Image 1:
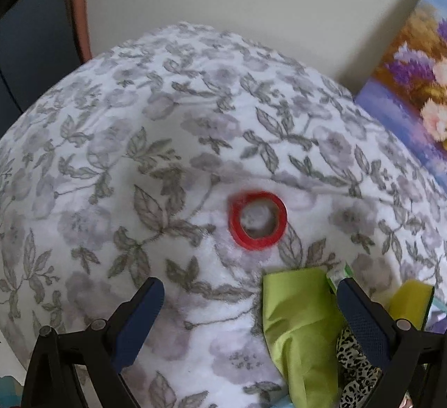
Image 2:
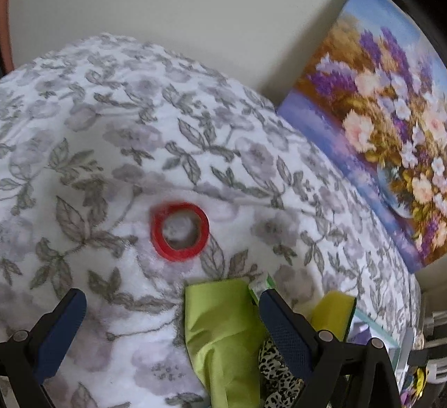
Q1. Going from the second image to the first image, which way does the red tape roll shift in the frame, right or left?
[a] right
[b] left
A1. a

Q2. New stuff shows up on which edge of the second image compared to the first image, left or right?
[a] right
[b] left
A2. a

